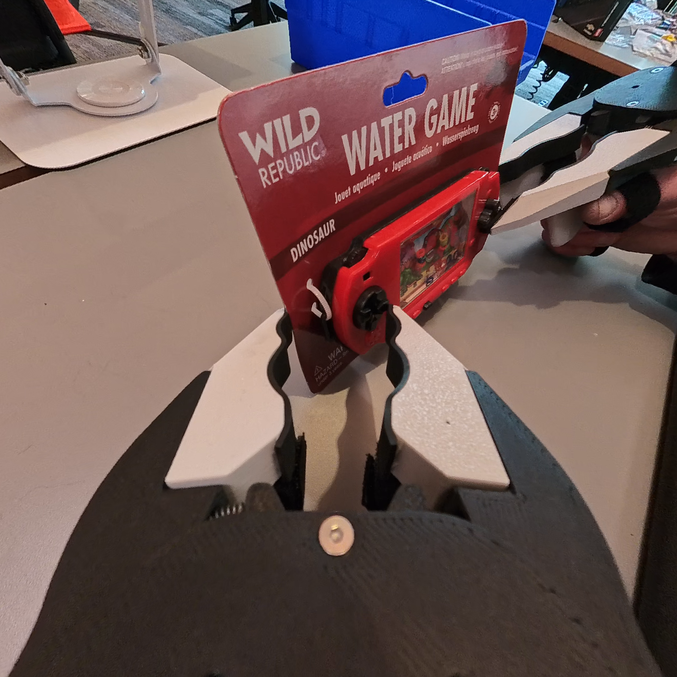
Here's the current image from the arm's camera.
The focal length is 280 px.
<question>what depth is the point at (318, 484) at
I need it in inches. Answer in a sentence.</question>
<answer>Looking through the camera, the point at (318, 484) is about 6.2 inches away.</answer>
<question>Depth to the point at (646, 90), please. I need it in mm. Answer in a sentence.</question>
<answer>The camera sees the point at (646, 90) at a depth of 186 millimeters.</answer>
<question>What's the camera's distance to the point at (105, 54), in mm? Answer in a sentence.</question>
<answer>In this image, the depth of the point at (105, 54) is roughly 1904 millimeters.</answer>
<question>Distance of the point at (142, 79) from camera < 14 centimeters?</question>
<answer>No</answer>
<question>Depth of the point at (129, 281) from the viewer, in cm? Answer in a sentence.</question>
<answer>Along the camera's viewing axis, the point at (129, 281) is 20.4 centimeters out.</answer>
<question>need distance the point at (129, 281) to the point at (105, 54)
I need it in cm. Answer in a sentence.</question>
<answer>Measured point to point, the point at (129, 281) and the point at (105, 54) are 288.8 centimeters apart.</answer>
